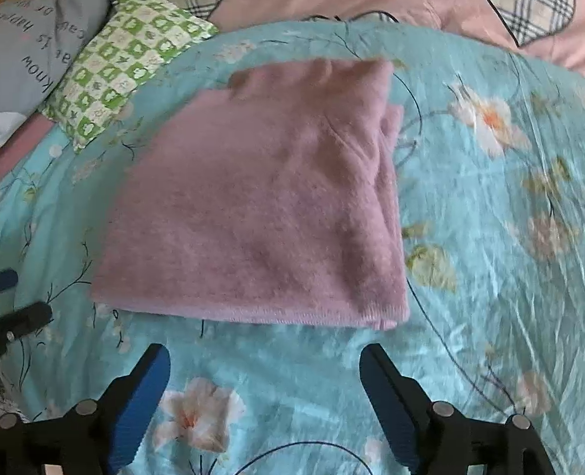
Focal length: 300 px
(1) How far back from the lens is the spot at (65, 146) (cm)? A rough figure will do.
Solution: Its depth is about 45 centimeters.
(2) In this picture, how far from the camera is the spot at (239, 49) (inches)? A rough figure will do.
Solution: Close to 17 inches.
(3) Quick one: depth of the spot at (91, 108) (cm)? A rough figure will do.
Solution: Its depth is about 43 centimeters.
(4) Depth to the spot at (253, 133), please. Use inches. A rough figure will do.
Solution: 9 inches, roughly.
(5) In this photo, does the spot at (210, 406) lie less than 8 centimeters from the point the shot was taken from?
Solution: no
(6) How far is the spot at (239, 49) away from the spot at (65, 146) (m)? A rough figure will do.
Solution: They're about 0.39 meters apart.
